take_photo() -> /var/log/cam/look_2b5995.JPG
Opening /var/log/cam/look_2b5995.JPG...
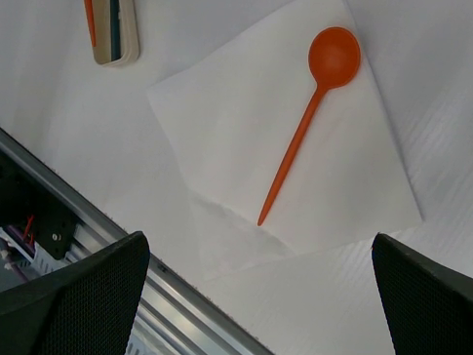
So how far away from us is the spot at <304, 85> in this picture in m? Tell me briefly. The camera is 0.312 m from the spot at <304, 85>.
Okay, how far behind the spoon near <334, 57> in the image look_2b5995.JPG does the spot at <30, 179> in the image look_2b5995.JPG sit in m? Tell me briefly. Roughly 0.223 m.
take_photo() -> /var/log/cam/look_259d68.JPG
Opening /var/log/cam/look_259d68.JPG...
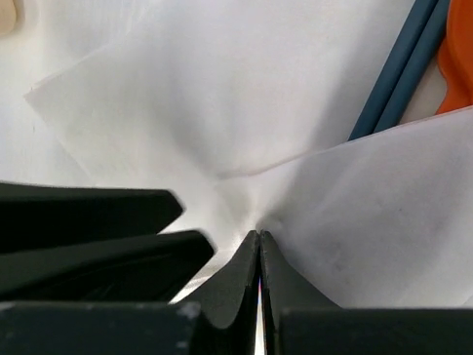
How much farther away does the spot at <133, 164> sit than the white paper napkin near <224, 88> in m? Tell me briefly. Approximately 0.041 m.
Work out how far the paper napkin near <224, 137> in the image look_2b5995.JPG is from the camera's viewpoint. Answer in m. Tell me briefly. Somewhere near 0.359 m.
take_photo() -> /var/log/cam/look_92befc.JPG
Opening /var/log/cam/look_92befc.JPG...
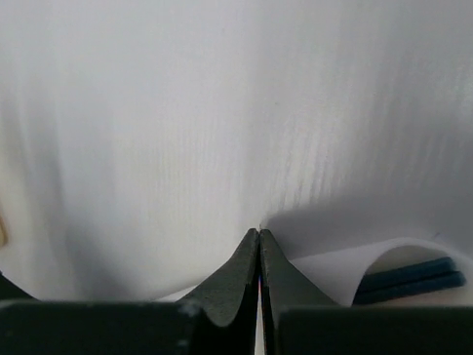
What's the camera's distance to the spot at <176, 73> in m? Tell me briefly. Close to 0.161 m.
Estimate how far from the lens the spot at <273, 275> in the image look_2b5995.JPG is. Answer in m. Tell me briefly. That's 0.348 m.
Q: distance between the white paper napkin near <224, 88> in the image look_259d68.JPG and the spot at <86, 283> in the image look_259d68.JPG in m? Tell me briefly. approx 0.077 m
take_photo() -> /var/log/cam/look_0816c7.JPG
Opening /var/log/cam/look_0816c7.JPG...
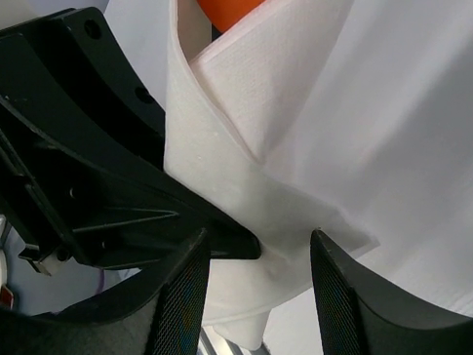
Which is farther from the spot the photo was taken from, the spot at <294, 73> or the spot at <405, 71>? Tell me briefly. The spot at <405, 71> is the more distant one.
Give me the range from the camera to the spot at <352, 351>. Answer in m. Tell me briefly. Depth: 0.079 m.
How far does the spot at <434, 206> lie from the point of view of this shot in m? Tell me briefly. 0.232 m, roughly.
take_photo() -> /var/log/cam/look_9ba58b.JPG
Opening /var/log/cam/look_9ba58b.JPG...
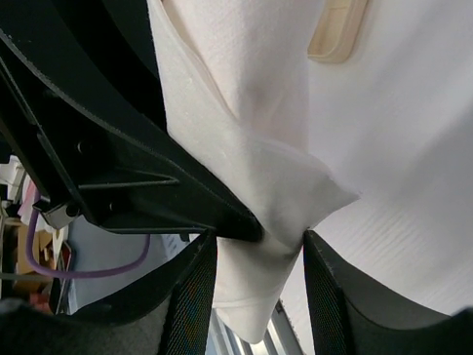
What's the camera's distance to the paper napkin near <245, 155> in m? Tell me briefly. 0.108 m from the camera.
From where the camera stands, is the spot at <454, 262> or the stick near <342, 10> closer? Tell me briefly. The spot at <454, 262> is nearer the lens.
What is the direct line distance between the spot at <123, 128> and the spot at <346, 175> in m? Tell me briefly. I get 0.197 m.
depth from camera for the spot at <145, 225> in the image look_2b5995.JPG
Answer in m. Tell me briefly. The spot at <145, 225> in the image look_2b5995.JPG sits about 0.425 m away.
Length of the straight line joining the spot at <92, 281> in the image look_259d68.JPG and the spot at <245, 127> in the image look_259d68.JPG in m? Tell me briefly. About 0.071 m, straight-line.
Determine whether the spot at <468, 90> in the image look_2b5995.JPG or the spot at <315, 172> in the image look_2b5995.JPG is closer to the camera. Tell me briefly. Should be the spot at <468, 90> in the image look_2b5995.JPG.
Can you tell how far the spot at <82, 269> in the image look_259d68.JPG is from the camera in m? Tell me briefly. Close to 0.097 m.
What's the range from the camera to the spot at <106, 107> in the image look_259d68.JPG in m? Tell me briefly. Roughly 0.172 m.
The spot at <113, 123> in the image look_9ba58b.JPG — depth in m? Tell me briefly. Its depth is about 0.138 m.
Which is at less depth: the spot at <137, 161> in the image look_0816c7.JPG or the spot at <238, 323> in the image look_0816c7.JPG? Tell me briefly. I'd say the spot at <137, 161> in the image look_0816c7.JPG.
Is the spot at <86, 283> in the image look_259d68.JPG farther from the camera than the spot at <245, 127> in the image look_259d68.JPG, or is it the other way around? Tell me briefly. My answer is the spot at <245, 127> in the image look_259d68.JPG.
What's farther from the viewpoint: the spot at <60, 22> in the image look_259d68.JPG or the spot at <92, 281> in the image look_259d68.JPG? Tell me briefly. The spot at <60, 22> in the image look_259d68.JPG, I'd say.
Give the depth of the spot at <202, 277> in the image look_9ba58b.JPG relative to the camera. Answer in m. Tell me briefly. 0.115 m, roughly.
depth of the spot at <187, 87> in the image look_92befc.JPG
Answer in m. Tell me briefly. About 0.159 m.
